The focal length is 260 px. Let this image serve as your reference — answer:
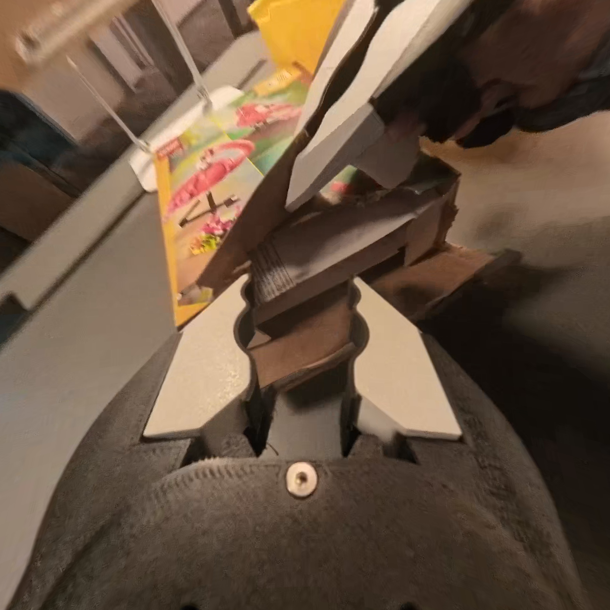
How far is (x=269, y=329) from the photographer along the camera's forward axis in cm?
19.2

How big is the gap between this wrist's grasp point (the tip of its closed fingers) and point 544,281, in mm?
152

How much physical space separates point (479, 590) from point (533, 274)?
0.618 feet

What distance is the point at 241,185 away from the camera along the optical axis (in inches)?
8.33

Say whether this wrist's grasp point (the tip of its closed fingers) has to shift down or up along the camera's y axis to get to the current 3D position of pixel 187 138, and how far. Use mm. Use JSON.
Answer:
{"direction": "up", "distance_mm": 170}

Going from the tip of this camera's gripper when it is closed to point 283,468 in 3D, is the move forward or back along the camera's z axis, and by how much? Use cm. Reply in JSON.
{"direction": "back", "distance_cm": 10.1}

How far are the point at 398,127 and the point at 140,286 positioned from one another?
0.977 ft

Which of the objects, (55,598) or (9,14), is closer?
(55,598)

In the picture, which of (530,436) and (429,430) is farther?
(530,436)

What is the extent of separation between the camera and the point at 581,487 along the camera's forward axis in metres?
0.120

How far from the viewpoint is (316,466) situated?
0.171ft

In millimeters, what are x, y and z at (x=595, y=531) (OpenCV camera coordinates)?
(128, 100, 112)

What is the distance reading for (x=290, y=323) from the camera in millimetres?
195

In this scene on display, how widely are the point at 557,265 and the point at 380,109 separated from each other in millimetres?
153

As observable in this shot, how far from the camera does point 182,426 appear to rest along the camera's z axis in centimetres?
6.3

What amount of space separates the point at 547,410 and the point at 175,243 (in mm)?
265

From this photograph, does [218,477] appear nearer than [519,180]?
Yes

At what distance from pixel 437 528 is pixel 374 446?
18mm

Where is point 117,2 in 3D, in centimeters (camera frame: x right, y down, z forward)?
(-21.3, -34.3, 29.0)

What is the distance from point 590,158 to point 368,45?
0.192m

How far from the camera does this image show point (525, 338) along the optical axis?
0.153 meters

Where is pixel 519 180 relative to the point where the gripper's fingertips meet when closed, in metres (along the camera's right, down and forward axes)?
(0.166, -0.082, 0.047)

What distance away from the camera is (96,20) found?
0.941 feet

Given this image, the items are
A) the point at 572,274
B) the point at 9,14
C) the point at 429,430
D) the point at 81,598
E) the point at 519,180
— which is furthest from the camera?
the point at 9,14

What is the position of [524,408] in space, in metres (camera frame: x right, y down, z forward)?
(0.119, 0.056, 0.139)

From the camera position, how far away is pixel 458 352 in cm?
16.1

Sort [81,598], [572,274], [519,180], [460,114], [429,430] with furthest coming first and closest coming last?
[519,180] > [572,274] > [460,114] > [429,430] > [81,598]
